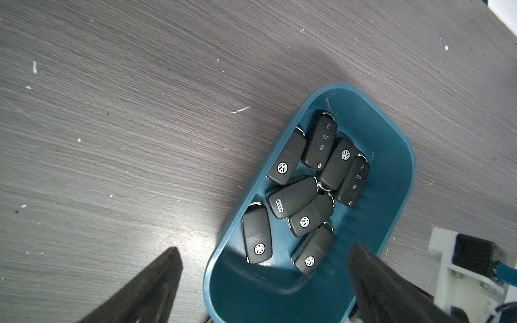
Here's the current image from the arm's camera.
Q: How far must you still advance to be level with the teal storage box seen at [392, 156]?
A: 128 mm forward.
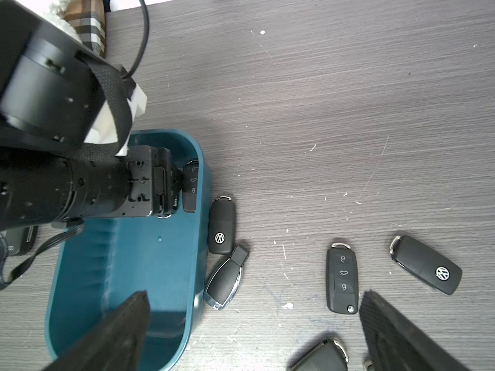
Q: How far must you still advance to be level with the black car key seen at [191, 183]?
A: 197 mm forward.
